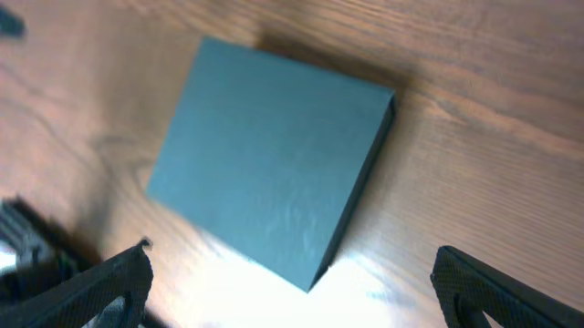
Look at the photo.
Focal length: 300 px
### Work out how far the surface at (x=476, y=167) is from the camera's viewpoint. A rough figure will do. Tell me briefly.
The z-distance from the camera to the surface at (x=476, y=167) is 0.28 metres.

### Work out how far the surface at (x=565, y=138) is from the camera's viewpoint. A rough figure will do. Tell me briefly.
The z-distance from the camera to the surface at (x=565, y=138) is 0.26 metres.

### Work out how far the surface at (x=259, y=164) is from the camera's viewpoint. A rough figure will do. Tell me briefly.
The z-distance from the camera to the surface at (x=259, y=164) is 0.27 metres.

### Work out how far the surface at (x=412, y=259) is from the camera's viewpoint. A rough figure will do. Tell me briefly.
The z-distance from the camera to the surface at (x=412, y=259) is 0.29 metres.

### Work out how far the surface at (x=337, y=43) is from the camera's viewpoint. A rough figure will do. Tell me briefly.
The z-distance from the camera to the surface at (x=337, y=43) is 0.34 metres.

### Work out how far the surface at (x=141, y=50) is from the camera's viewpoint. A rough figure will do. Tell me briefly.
The z-distance from the camera to the surface at (x=141, y=50) is 0.45 metres.

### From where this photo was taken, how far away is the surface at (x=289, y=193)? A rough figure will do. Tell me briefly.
The surface at (x=289, y=193) appears at a camera distance of 0.26 metres.

